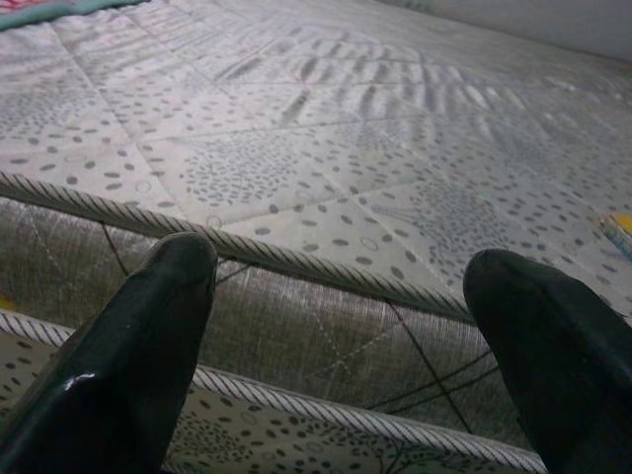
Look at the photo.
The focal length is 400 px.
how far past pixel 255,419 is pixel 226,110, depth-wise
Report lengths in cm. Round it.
around 11 cm
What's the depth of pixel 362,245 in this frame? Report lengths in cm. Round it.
around 22 cm
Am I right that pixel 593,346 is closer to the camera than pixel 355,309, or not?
yes
